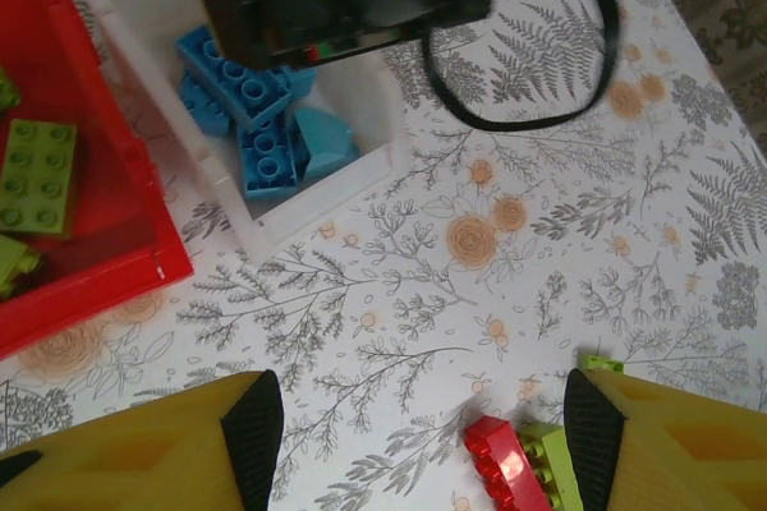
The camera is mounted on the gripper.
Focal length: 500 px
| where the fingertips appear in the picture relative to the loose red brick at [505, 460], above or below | above |
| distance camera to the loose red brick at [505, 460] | 11.9 inches |
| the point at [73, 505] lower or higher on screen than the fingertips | lower |
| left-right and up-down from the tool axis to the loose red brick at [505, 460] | 2.1 inches right, 7.8 inches down |
